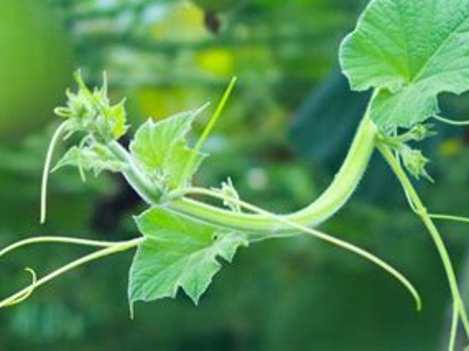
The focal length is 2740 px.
distance camera the gourd stem @ (270, 223)
Round it.
Answer: 140 cm
